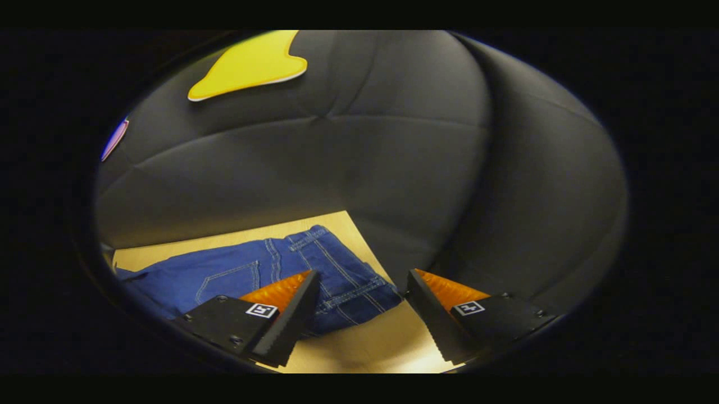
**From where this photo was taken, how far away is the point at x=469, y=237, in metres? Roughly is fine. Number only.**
0.36

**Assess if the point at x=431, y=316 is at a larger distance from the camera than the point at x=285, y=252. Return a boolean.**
False

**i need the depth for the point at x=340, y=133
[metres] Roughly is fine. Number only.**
0.25

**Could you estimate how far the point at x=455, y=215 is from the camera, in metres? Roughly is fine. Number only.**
0.38

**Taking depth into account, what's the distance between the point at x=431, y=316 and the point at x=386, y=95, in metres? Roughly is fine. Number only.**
0.31

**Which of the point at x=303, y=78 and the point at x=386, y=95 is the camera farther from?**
point at x=386, y=95

